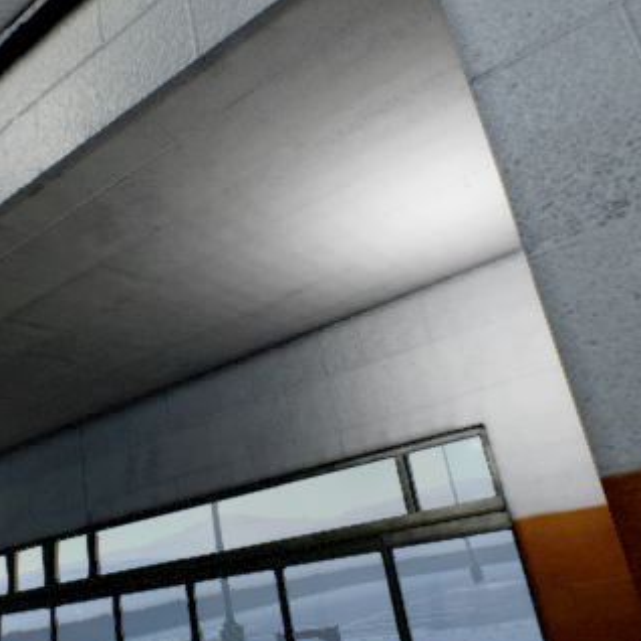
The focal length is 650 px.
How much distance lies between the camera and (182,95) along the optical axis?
2.59 metres

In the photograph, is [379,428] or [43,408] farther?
[43,408]

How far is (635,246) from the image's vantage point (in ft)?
4.23

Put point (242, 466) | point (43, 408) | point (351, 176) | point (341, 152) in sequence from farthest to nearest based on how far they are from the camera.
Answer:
point (43, 408) > point (242, 466) > point (351, 176) > point (341, 152)

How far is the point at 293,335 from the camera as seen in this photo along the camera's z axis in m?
5.48

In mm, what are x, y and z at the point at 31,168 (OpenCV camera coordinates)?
(-1343, -700, 2881)

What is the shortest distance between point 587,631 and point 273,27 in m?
3.84

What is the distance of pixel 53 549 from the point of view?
6732 mm

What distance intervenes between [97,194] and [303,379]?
2.79m

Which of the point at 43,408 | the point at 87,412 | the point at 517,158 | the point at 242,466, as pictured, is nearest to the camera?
the point at 517,158

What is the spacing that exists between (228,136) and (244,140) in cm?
8

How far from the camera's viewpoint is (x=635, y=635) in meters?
3.92

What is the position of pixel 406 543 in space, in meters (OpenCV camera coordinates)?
(0.61, 1.66, 4.81)

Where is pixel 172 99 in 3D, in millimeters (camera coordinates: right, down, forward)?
(-610, -889, 2599)

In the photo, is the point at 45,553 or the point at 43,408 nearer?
the point at 43,408

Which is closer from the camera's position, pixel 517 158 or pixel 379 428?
pixel 517 158

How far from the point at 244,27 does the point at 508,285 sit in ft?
9.83

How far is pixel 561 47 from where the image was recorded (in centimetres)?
145

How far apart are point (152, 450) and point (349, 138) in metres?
4.13

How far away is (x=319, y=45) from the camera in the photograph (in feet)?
8.27

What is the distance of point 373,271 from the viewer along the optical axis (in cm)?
458

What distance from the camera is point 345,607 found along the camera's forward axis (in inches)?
1275

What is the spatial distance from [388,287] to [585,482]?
6.09ft
